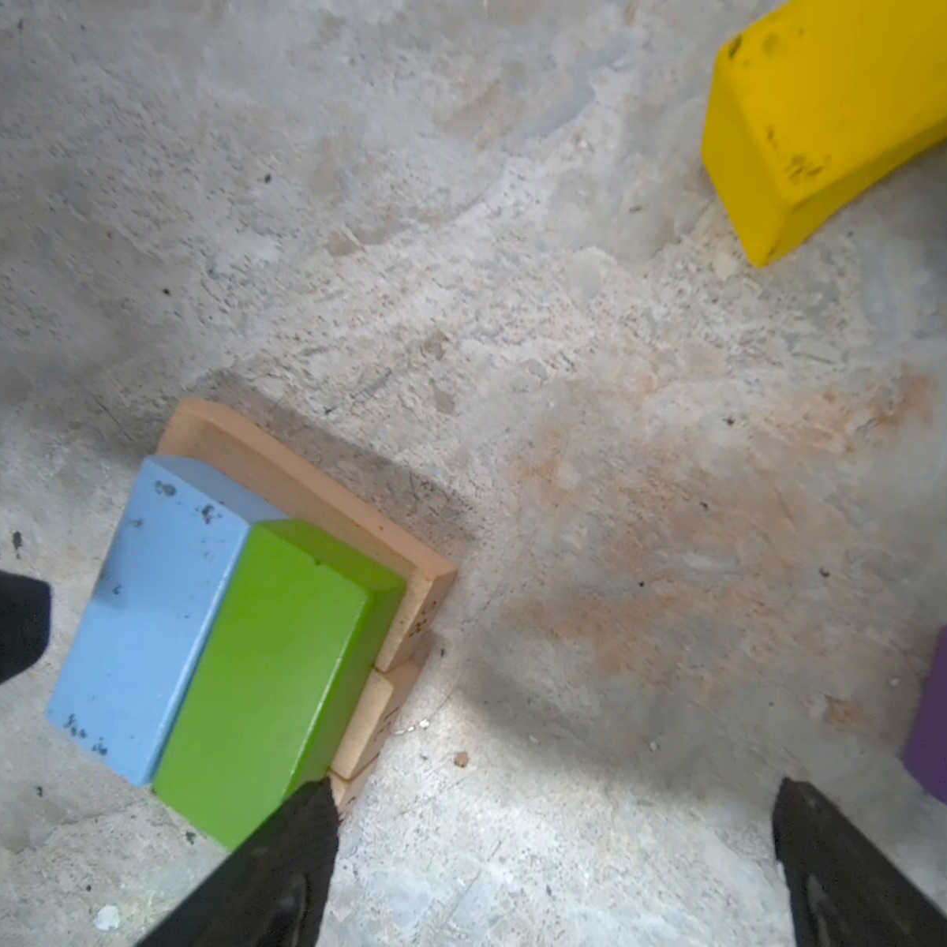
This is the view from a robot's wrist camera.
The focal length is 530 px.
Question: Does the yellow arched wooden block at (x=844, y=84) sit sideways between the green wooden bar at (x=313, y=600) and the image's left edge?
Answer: no

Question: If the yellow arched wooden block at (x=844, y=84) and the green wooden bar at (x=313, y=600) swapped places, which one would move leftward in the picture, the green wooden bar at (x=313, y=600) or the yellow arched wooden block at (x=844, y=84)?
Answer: the yellow arched wooden block

